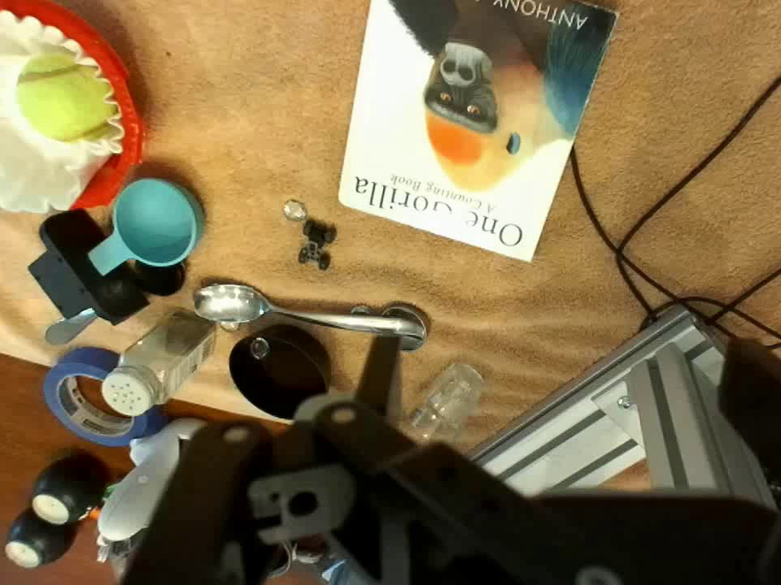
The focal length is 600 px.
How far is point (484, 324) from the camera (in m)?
0.51
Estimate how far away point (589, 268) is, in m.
0.47
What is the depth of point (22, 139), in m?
0.46
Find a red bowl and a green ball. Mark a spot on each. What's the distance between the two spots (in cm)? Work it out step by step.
Red bowl: pixel (96, 49), depth ≈ 40.3 cm
Green ball: pixel (60, 92), depth ≈ 41.1 cm
Offset in the image plane ≈ 3.9 cm
Depth offset = 41.1 - 40.3 = 0.8 cm
Distance = √(offset in the image plane² + depth offset²) = √(3.9² + 0.8²) = 4.0 cm
